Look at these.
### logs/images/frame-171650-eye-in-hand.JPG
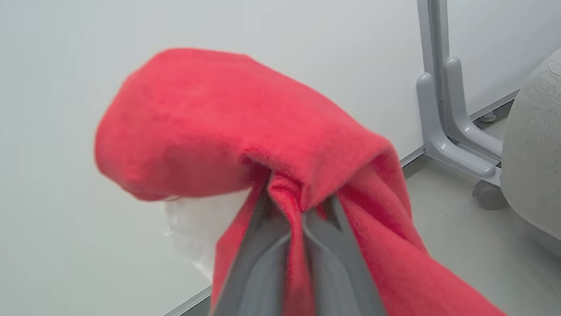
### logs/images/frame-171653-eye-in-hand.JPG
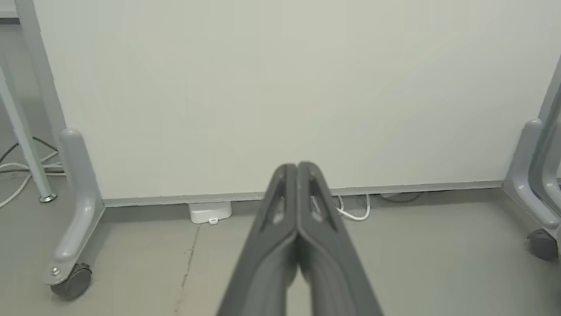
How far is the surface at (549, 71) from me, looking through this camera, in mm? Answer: About 703 mm.
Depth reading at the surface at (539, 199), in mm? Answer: About 825 mm.
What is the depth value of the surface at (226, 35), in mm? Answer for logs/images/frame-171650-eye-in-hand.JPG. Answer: About 511 mm.
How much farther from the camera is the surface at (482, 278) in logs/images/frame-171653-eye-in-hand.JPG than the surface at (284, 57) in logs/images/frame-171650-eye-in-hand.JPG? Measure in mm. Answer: 141 mm.
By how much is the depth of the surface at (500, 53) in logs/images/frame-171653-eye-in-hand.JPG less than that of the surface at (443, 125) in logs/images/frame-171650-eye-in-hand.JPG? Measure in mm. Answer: 117 mm.
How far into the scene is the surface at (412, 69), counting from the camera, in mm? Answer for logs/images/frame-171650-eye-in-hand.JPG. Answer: About 684 mm.
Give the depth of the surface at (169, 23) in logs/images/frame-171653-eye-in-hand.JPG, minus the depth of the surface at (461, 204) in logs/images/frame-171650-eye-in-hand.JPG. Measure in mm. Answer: -103 mm.
